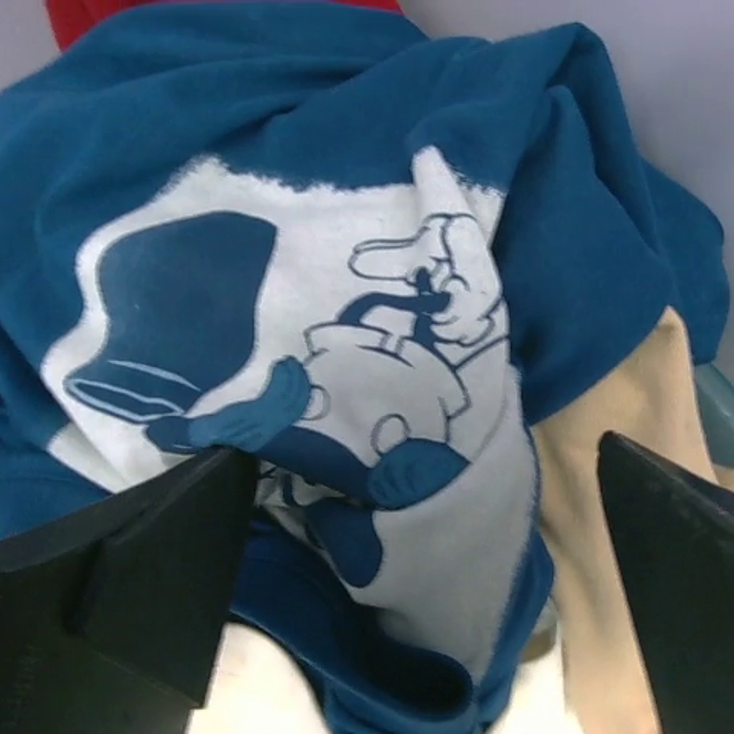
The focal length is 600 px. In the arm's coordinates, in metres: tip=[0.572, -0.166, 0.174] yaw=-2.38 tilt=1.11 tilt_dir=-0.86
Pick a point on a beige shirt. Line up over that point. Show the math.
Beige shirt: at (584, 528)
Where the gripper would land: (425, 448)
Error right in the picture ≈ 0.054 m
Error up in the picture ≈ -0.020 m
Picture right, in the arm's axes = (cos(yaw), sin(yaw)) = (cos(-2.38), sin(-2.38)) = (-0.724, -0.690)
Picture up, in the arm's axes = (-sin(yaw), cos(yaw)) = (0.690, -0.724)
Move = error right × picture right + error up × picture up = 0.054 × (-0.724, -0.690) + (-0.020) × (0.690, -0.724) = (-0.053, -0.023) m
Target = tip + move = (0.572, -0.166) + (-0.053, -0.023) = (0.519, -0.189) m
Length of the move = √((-0.053)² + (-0.023)²) = 0.058 m
Lined up before the move (within 0.02 m)? 0.058 ≥ 0.02, so no
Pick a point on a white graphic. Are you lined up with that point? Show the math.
White graphic: at (389, 352)
Where the gripper would land: (425, 448)
Error right in the picture ≈ -0.010 m
Error up in the picture ≈ 0.020 m
Picture right, in the arm's axes = (cos(yaw), sin(yaw)) = (cos(-2.38), sin(-2.38)) = (-0.724, -0.690)
Picture up, in the arm's axes = (-sin(yaw), cos(yaw)) = (0.690, -0.724)
Move = error right × picture right + error up × picture up = -0.010 × (-0.724, -0.690) + 0.020 × (0.690, -0.724) = (0.021, -0.008) m
Target = tip + move = (0.572, -0.166) + (0.021, -0.008) = (0.593, -0.174) m
Length of the move = √(0.021² + (-0.008)²) = 0.022 m
Lined up (within 0.02 m)? 0.022 ≥ 0.02, so no
